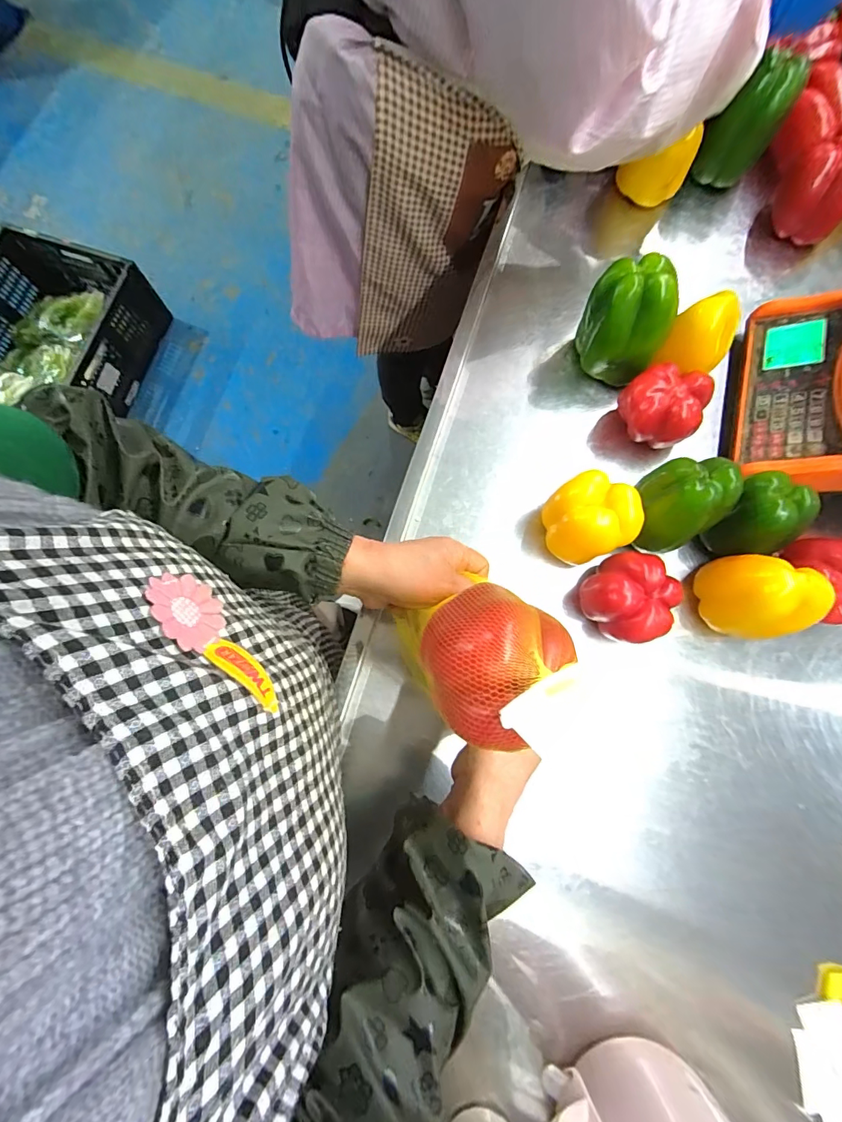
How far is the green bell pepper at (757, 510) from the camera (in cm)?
47.3
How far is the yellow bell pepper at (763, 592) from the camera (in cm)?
45.9
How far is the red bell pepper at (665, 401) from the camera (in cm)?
51.3
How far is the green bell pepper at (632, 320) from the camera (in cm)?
50.7
